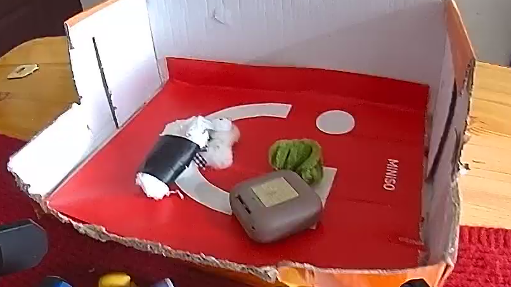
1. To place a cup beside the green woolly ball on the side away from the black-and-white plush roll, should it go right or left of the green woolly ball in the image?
right
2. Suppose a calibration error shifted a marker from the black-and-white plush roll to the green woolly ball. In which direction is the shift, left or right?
right
